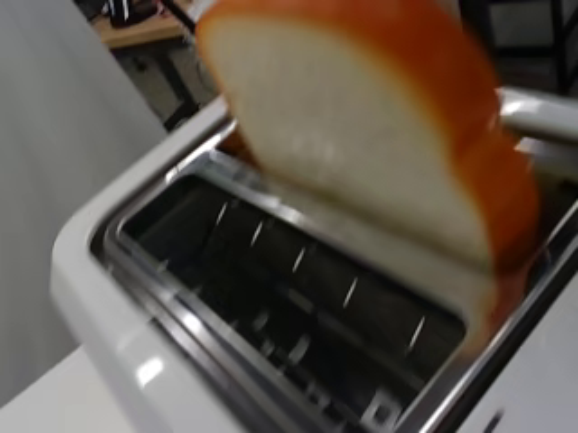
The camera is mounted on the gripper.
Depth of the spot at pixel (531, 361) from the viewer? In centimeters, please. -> 11.1 cm
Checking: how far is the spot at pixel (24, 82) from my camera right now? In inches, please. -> 44.8 in
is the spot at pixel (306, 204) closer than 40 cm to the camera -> Yes
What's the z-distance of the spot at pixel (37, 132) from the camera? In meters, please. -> 1.151 m
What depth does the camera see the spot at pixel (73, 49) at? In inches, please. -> 48.7 in
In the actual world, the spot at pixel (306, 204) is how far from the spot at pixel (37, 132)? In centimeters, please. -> 112.3 cm
